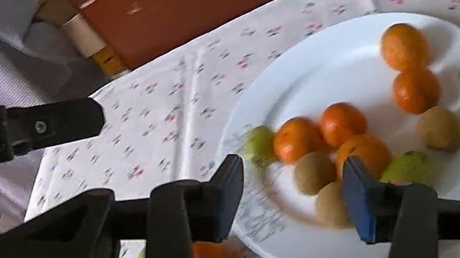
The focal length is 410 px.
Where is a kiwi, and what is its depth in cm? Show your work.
Position in the image: (314, 169)
Edge pixels: (296, 185), (329, 159)
Size in pixels = √((329 − 296)² + (185 − 159)²) = 42 px
Physical size ≈ 2.6 cm
Distance from the camera = focal length × physical size / size in pixels = 410 × 2.6 / 42 = 25.4 cm
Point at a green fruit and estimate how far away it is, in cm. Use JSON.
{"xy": [414, 166], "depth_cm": 20.6}
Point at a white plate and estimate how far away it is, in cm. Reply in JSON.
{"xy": [338, 63], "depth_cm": 32.2}
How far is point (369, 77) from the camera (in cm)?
29.8
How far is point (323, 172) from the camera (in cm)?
23.3
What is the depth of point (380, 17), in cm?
32.2
